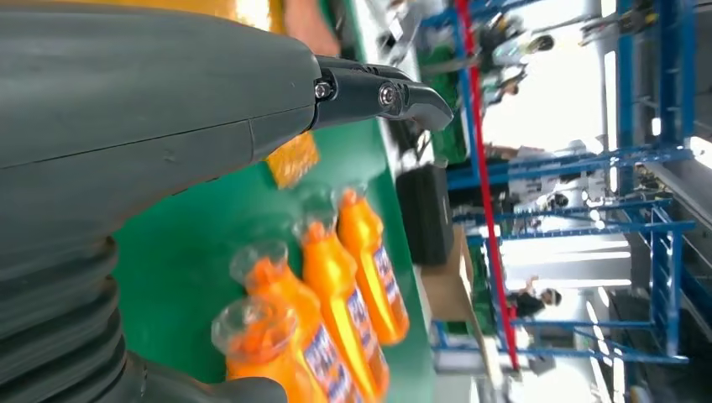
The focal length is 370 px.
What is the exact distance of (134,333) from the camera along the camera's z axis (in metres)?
0.293
